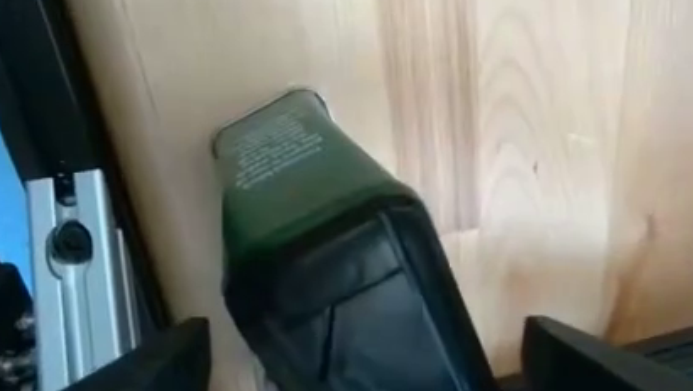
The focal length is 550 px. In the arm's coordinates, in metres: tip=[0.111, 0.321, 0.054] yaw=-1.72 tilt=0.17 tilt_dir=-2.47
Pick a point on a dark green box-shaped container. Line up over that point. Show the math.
Dark green box-shaped container: pixel (343, 317)
Where the gripper would land: (377, 344)
Error right in the picture ≈ -0.010 m
Error up in the picture ≈ 0.023 m
Picture right, in the arm's axes = (cos(yaw), sin(yaw)) = (cos(-1.72), sin(-1.72)) = (-0.149, -0.989)
Picture up, in the arm's axes = (-sin(yaw), cos(yaw)) = (0.989, -0.149)
Move = error right × picture right + error up × picture up = -0.010 × (-0.149, -0.989) + 0.023 × (0.989, -0.149) = (0.024, 0.006) m
New position = tip + move = (0.111, 0.321) + (0.024, 0.006) = (0.135, 0.327) m
Length of the move = √(0.024² + 0.006²) = 0.025 m
Already lined up (within 0.02 m)? 0.025 ≥ 0.02, so no
